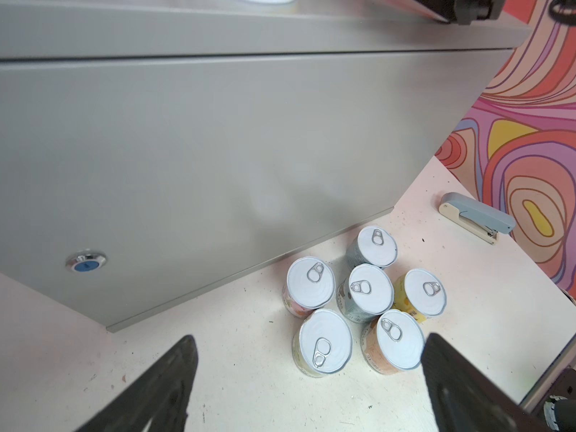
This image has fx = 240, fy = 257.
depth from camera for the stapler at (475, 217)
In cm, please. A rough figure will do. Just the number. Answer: 51
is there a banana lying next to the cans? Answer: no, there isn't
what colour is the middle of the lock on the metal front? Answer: blue
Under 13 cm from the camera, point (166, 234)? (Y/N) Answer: N.
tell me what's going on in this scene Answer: a group of small cans with pull tabs sits on a pale surface beside a big grey metal cabinet or drawer unit with a lock. there's a stapler off to the right, near a colourful swirly patterned backdrop. two dark, blurry gripper fingers poke in from the bottom.
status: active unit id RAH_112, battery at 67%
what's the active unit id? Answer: RAH_112
